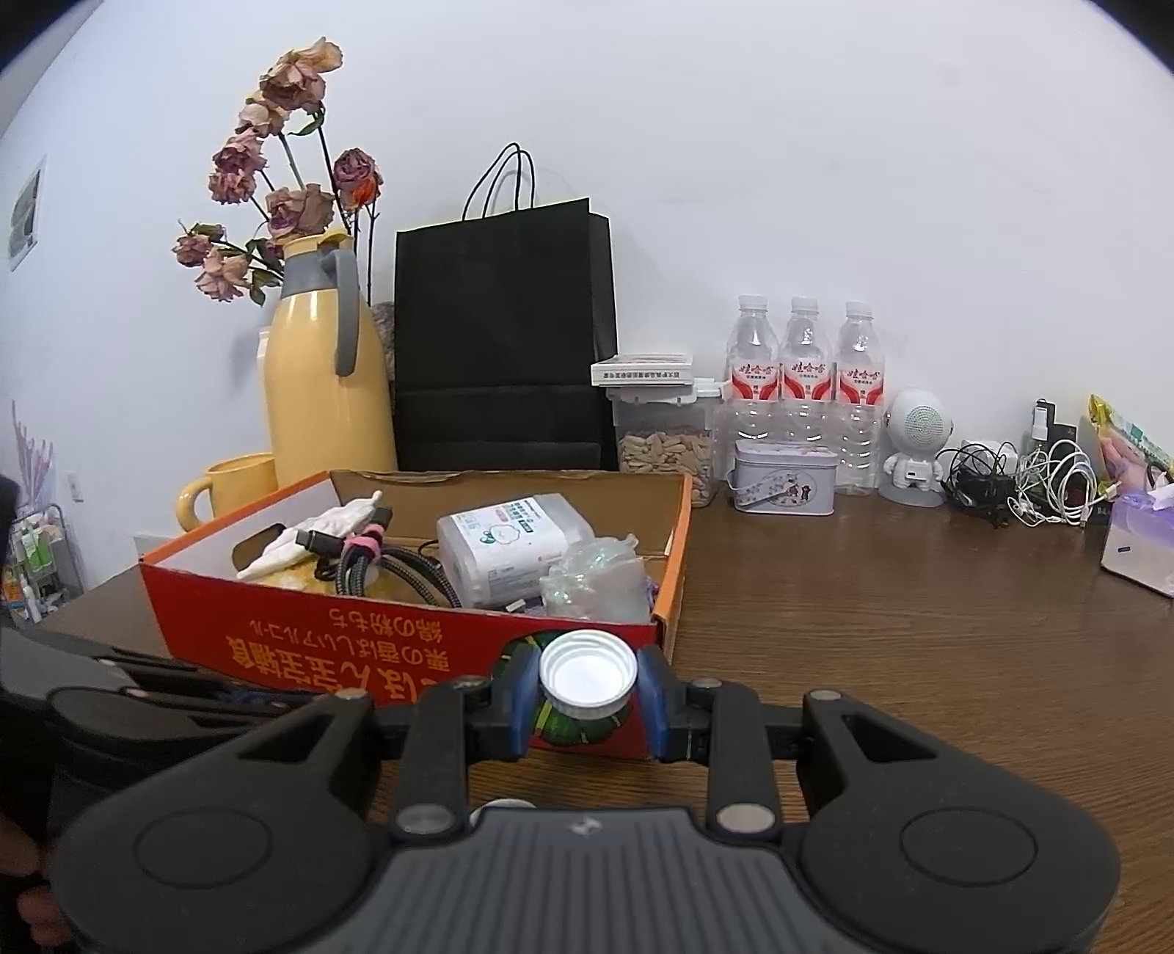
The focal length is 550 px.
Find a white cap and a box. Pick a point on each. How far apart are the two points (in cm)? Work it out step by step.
White cap: pixel (588, 667), depth ~ 13.0 cm
Box: pixel (271, 637), depth ~ 24.2 cm
Difference in the image plane ~ 16.4 cm
Depth difference = 24.2 - 13.0 = 11.2 cm
Total distance = sqrt(difference in the image plane**2 + depth difference**2) = sqrt(16.4**2 + 11.2**2) = 19.9 cm
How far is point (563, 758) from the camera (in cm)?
22.3
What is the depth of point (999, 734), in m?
0.200
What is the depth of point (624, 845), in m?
0.052
